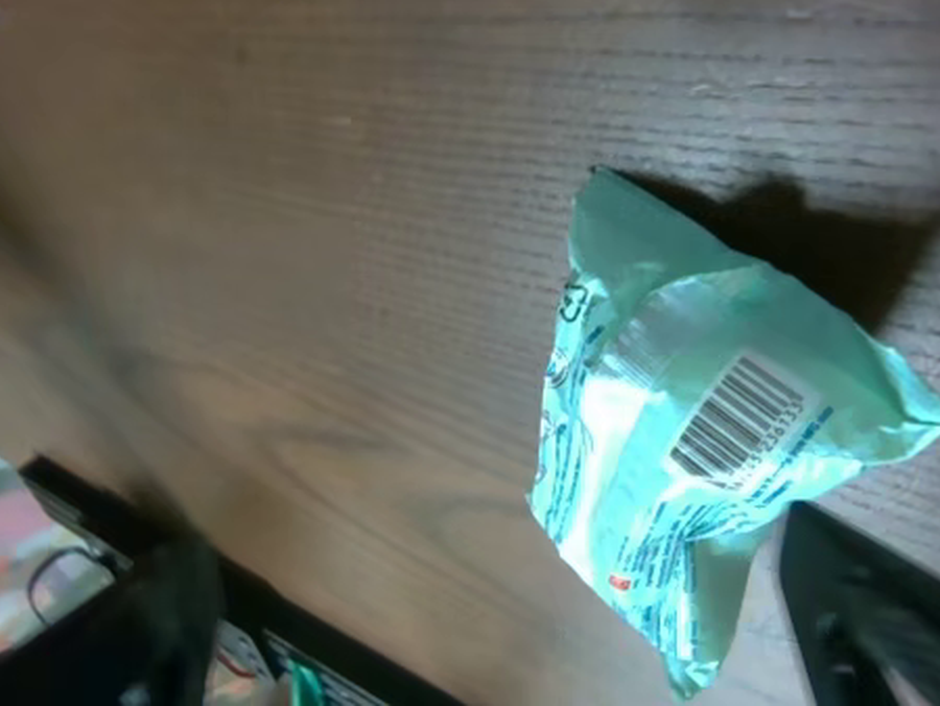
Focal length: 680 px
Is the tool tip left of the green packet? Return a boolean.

true

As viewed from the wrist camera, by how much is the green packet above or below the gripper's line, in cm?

The green packet is 0.9 centimetres up.

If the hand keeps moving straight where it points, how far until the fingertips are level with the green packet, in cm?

Around 3.3 centimetres to go.

